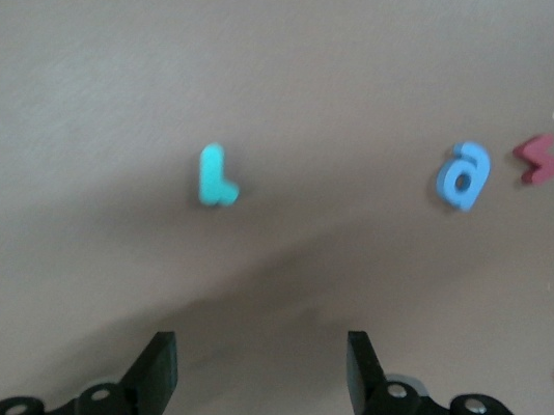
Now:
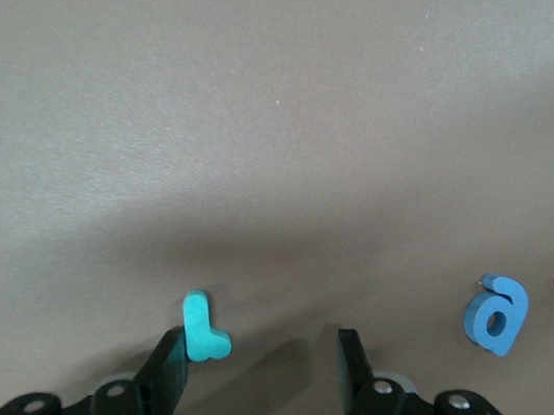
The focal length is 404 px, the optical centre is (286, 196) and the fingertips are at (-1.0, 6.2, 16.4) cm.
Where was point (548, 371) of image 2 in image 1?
[503, 226]
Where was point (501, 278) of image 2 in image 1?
[468, 145]
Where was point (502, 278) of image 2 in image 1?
[469, 144]
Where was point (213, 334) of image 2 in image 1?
[224, 182]
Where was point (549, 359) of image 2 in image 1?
[505, 216]
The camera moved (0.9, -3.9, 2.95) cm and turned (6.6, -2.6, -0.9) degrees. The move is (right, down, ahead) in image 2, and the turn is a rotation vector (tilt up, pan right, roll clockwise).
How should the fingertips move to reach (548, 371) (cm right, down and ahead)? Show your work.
Match in image 1: (503, 226)
Lens distortion: small
With the camera's turn undone = (503, 226) rotated by (-6.6, 2.6, 0.9) degrees = (530, 279)
Shift in y = 279 − 371 = -92 px
Pixels from centre = 279 − 196 = 83 px
Depth = (focal length × move down − pixels from centre × move ahead) ÷ shift = (404 × (-3.9) − 83 × 2.95) ÷ (-92) = (-1575.6 − 244.85) ÷ (-92) = -1820.45 ÷ (-92) = 19.8 cm
Right of the camera ≈ 13.0 cm
Down from the camera ≈ 8.7 cm
From the fingertips = (right, down, depth) − fingertips = (13.0, 8.7, 19.8) − (-1.0, 6.2, 16.4) = (14.0, 2.5, 3.4) cm
Would the fingertips close on that exact spot? no
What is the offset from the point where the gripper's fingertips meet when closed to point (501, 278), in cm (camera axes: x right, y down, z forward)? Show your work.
Match in image 1: (468, 145)
Lens distortion: small
With the camera's turn undone = (468, 145) rotated by (-6.6, 2.6, 0.9) degrees = (489, 194)
Shift in y = 194 − 278 = -84 px
Pixels from centre = 194 − 196 = -2 px
Depth = (focal length × move down − pixels from centre × move ahead) ÷ shift = (404 × (-3.9) − (-2) × 2.95) ÷ (-84) = (-1575.6 − (-5.9)) ÷ (-84) = -1569.7 ÷ (-84) = 18.7 cm
Right of the camera = (x − centre x) × depth ÷ focal length = (501 − 286) × 18.7 ÷ 404 = 10.0 cm
Down from the camera = (y − centre y) × depth ÷ focal length = (278 − 196) × 18.7 ÷ 404 = 3.8 cm
From the fingertips = (right, down, depth) − fingertips = (10.0, 3.8, 18.7) − (-1.0, 6.2, 16.4) = (11.0, -2.4, 2.3) cm
Would the fingertips close on that exact spot? no
